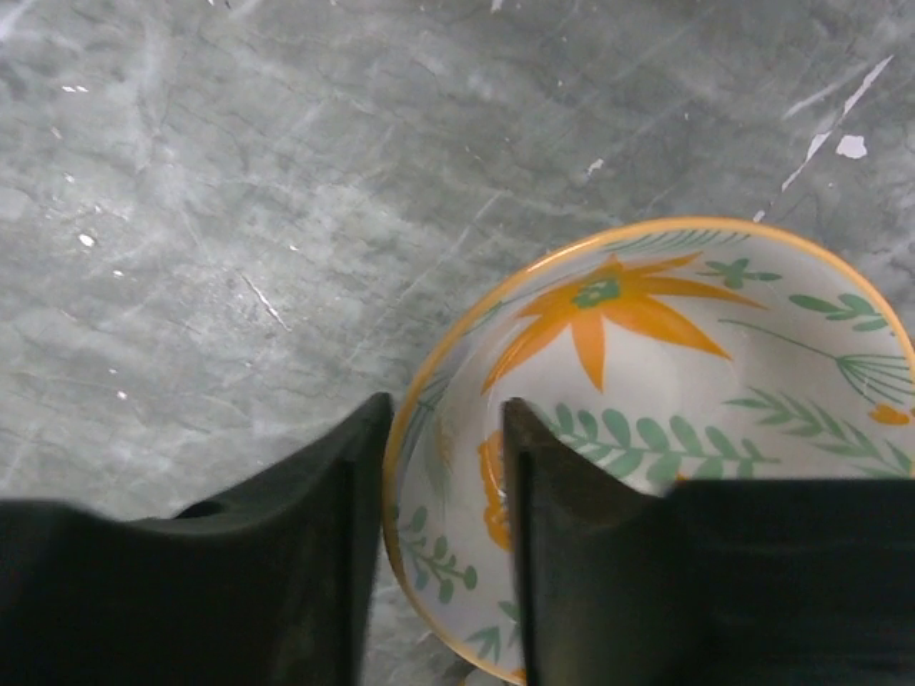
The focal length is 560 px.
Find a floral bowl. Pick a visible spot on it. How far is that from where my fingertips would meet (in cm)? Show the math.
Where the fingertips would meet: pixel (456, 402), depth ≈ 14.9 cm
Floral bowl: pixel (694, 346), depth ≈ 15.4 cm
Forward = object depth − fingertip depth = 15.4 − 14.9 = 0.5 cm
Right of the fingertips ≈ 6.5 cm
Down from the fingertips ≈ -1.5 cm
Total distance = √(forward² + right² + down²) = √(0.5² + 6.5² + (-1.5)²) = 6.7 cm
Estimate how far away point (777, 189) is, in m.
0.16
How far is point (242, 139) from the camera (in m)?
0.14
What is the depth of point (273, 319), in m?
0.16
